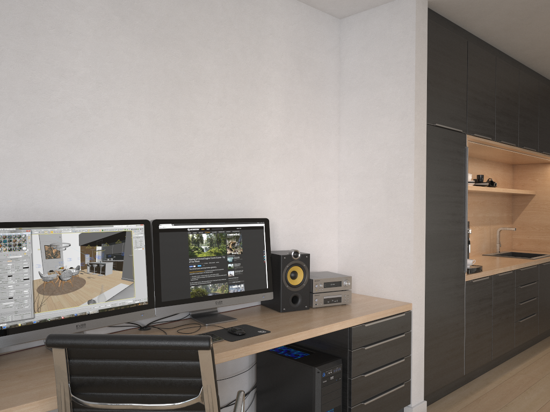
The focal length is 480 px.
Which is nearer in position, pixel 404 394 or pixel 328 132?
pixel 404 394

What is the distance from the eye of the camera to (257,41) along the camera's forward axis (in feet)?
9.41

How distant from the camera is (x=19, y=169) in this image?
196cm

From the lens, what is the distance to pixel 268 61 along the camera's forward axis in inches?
116

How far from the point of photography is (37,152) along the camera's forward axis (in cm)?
201

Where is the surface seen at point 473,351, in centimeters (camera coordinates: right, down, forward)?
(151, 111, 362)

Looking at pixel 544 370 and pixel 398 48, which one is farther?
pixel 544 370

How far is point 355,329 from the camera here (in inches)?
102

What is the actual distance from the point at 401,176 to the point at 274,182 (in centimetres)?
82

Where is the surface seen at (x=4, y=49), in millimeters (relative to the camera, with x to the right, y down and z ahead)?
(-1094, -634, 1923)

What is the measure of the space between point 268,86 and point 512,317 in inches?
118

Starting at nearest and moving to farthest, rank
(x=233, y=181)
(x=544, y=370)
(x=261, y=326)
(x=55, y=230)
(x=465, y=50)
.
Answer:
1. (x=55, y=230)
2. (x=261, y=326)
3. (x=233, y=181)
4. (x=465, y=50)
5. (x=544, y=370)

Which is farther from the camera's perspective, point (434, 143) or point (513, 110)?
point (513, 110)

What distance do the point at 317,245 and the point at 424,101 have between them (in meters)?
1.18

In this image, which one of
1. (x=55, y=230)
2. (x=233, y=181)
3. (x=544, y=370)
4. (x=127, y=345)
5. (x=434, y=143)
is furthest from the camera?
(x=544, y=370)

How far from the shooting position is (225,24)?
2.70 meters

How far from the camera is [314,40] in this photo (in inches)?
127

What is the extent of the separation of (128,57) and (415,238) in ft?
6.50

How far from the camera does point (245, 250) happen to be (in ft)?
8.56

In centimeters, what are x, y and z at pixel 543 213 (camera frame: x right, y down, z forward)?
(311, 9, 550)

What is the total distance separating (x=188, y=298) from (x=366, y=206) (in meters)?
1.45

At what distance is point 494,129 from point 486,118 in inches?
6.9

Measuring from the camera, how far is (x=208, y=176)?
2630 millimetres
